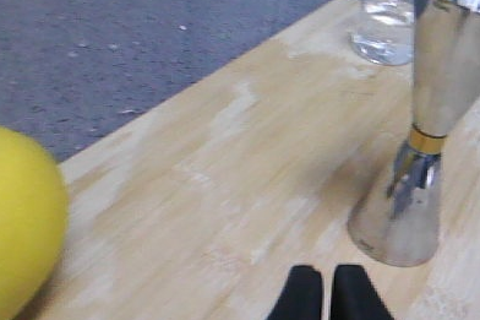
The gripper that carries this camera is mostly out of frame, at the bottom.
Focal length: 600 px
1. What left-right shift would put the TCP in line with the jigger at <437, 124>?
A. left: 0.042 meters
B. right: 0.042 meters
B.
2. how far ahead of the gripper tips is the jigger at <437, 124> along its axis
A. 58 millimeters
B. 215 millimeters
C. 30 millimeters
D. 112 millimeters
D.
